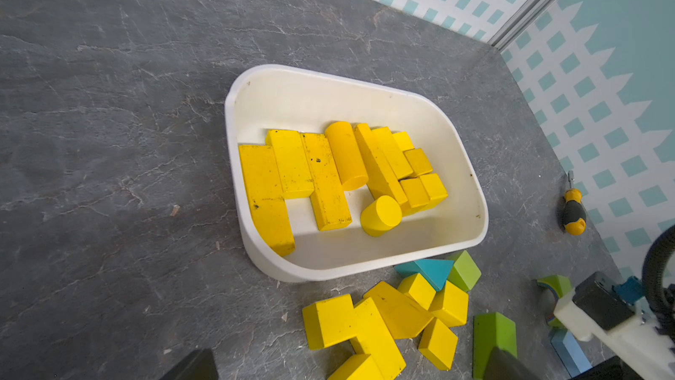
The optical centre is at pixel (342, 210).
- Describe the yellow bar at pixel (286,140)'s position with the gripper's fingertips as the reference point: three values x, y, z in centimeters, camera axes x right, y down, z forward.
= (-5.6, -10.7, 16.5)
